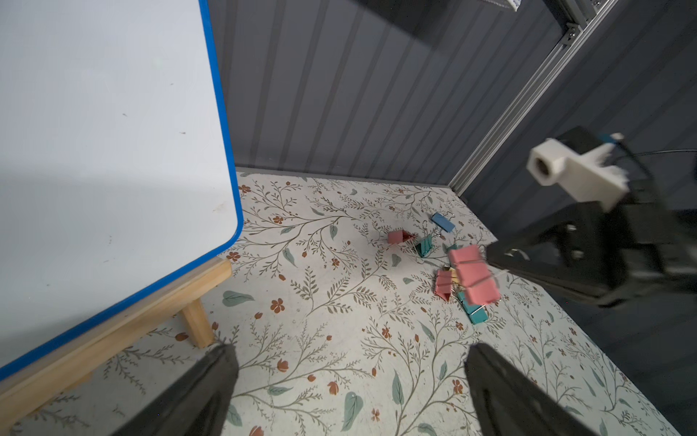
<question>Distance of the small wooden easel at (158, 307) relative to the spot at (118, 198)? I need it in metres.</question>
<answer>Looks like 0.067 metres.</answer>
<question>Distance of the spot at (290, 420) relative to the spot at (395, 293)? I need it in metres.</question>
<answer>Looks like 0.206 metres.</answer>
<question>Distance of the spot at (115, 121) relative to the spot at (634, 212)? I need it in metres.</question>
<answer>Looks like 0.328 metres.</answer>
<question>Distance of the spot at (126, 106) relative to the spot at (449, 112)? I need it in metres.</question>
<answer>Looks like 0.612 metres.</answer>
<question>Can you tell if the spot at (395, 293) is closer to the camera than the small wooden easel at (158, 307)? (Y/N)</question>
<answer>N.</answer>
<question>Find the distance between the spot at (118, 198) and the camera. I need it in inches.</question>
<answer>Approximately 5.4 inches.</answer>
